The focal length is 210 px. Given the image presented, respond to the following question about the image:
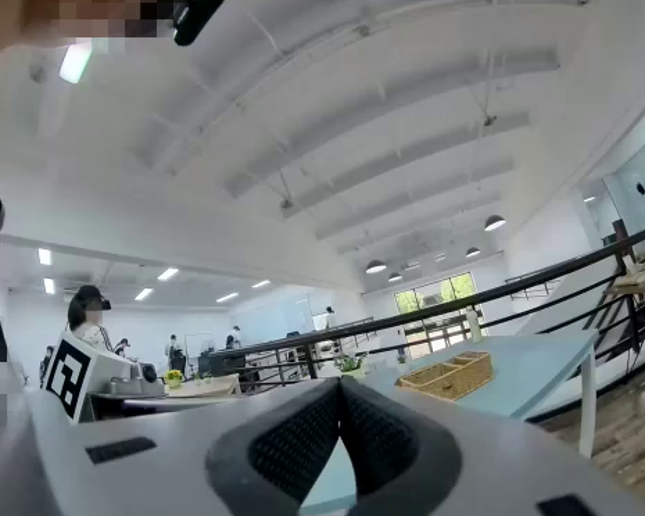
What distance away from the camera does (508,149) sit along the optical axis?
3.319 metres

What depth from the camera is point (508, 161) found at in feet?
12.045

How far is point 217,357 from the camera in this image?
2.537 meters

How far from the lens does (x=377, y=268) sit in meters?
5.218

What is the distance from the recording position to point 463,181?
13.900 feet

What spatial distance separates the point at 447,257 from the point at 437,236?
80.0 cm

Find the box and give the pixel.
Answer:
[447,373]

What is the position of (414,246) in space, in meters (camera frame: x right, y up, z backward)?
(2.946, 0.409, -6.395)

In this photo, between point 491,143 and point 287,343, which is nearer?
point 287,343

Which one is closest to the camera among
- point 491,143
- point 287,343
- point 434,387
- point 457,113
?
point 434,387

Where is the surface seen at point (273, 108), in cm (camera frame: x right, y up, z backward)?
(-64.6, 190.8, -240.4)

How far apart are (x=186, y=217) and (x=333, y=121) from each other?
251.1 cm

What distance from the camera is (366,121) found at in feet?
8.779

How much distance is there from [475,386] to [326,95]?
3.168 metres

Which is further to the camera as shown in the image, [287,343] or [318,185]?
[318,185]

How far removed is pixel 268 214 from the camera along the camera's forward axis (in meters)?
4.447

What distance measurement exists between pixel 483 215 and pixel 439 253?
1.854 m

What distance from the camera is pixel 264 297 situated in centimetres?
599.8
